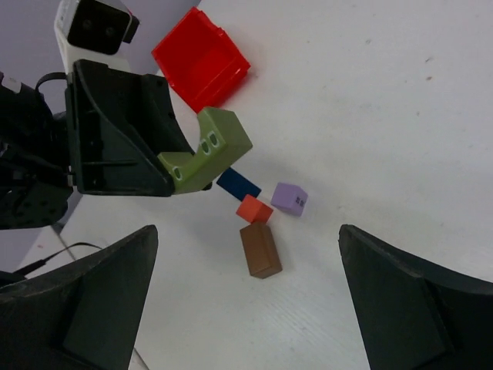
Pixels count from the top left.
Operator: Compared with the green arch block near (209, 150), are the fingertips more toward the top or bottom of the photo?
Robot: bottom
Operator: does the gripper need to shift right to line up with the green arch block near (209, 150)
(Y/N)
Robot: N
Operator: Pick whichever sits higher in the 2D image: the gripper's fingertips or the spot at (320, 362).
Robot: the gripper's fingertips
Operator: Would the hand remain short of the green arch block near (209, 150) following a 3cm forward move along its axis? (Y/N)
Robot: Y
